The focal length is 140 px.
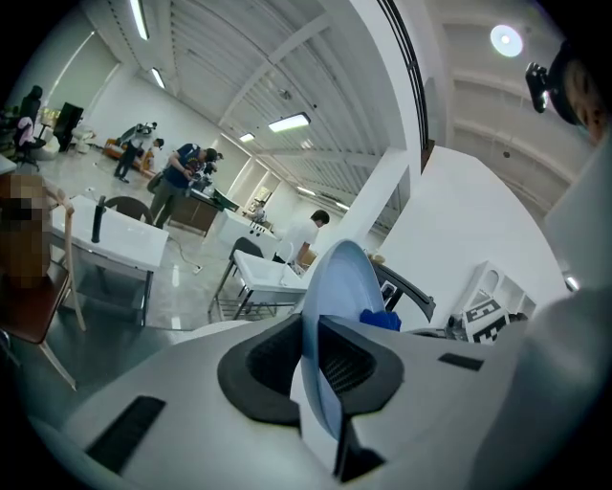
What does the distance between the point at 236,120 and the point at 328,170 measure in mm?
3100

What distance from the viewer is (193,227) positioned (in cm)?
230.7

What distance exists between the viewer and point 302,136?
105.19 inches

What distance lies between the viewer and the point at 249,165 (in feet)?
14.762

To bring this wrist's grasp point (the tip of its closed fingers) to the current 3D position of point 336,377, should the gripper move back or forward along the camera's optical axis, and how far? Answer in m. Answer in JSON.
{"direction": "back", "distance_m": 0.039}

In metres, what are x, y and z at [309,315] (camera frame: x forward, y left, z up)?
(0.099, -0.002, -0.052)

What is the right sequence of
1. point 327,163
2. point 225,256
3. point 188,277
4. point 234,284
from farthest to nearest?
point 327,163 → point 225,256 → point 234,284 → point 188,277

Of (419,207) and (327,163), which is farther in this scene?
(327,163)

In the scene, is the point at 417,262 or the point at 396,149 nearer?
the point at 396,149

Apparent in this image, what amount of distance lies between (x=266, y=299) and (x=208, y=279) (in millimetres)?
1135

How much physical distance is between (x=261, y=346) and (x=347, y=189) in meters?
4.442

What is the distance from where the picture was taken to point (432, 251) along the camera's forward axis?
160.8cm

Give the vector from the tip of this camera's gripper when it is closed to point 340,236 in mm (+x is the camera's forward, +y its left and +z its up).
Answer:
(1309, -340, 124)

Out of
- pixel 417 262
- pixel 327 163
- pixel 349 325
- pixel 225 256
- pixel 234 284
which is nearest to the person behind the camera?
pixel 349 325

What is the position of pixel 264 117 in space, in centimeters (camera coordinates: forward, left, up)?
(256.1, 93.5, 284.9)

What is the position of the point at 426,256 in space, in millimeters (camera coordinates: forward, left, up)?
(1645, -1642, -179)

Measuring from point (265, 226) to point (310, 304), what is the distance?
5.159 m

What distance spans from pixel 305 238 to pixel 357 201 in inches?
33.51

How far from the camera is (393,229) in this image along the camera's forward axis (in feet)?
6.664

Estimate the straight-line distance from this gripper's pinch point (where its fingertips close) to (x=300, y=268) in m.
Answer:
1.847

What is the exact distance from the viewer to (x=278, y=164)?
4.681m

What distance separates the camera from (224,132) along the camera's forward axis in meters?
3.586

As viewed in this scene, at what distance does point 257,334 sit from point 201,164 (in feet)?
7.597

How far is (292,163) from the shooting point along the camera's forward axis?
4469mm

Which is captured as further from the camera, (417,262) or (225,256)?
(225,256)

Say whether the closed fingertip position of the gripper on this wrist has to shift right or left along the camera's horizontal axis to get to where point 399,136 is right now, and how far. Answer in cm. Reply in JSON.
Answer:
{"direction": "right", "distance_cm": 96.9}

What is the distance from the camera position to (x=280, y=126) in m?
2.123
